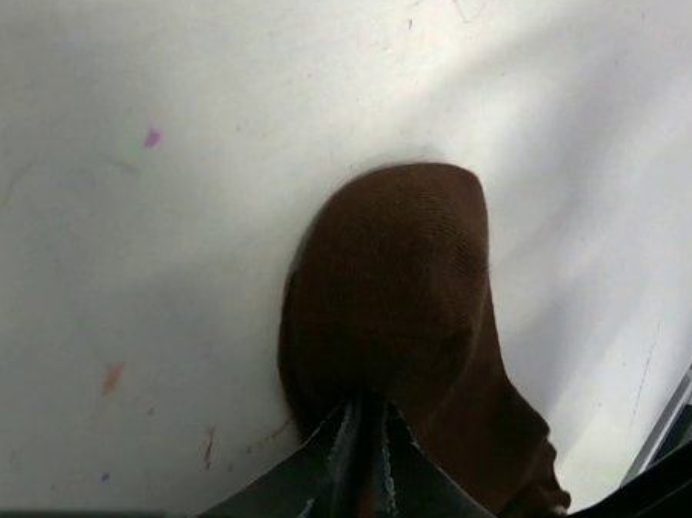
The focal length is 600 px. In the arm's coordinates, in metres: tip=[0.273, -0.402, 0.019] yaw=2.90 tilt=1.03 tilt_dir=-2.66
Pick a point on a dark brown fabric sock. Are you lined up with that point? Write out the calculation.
Dark brown fabric sock: at (388, 317)
Where the gripper would land if it went straight down: (345, 404)
Offset right in the picture: about 0.000 m
Offset up in the picture: about 0.026 m
Picture right, in the arm's axes = (cos(yaw), sin(yaw)) = (cos(2.90), sin(2.90)) = (-0.971, 0.239)
Picture up, in the arm's axes = (-sin(yaw), cos(yaw)) = (-0.239, -0.971)
Move = offset right * picture right + offset up * picture up = 0.000 * (-0.971, 0.239) + 0.026 * (-0.239, -0.971) = (-0.006, -0.025) m
New position = tip + move = (0.273, -0.402) + (-0.006, -0.025) = (0.267, -0.427) m
Distance to move = sqrt((-0.006)^2 + (-0.025)^2) = 0.026 m
Lined up (within 0.02 m)? 0.026 >= 0.02, so no
